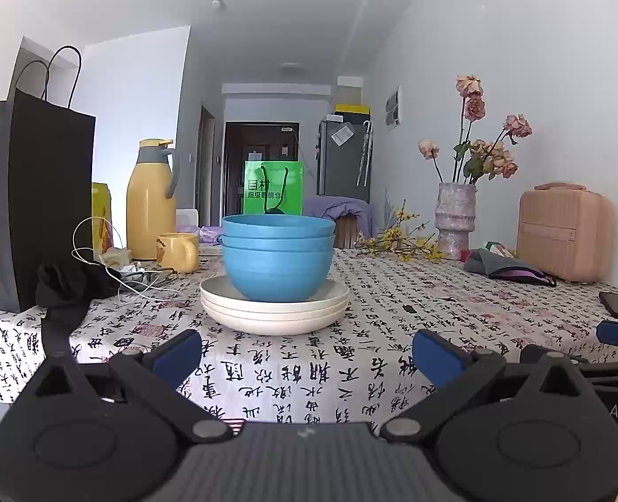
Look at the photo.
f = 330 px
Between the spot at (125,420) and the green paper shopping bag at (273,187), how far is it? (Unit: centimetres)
89

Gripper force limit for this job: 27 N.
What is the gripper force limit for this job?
27 N

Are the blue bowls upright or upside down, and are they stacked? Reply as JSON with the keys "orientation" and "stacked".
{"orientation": "upright", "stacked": true}

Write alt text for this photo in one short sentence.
Blue bowls stacked on pale plates on a patterned table, seen between two black gripper fingers.

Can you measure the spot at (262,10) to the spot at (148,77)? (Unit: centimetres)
129

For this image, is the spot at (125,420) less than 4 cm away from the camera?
No

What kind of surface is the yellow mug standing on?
A table with a cloth printed with Chinese characters

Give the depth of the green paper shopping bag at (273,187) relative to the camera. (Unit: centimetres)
92

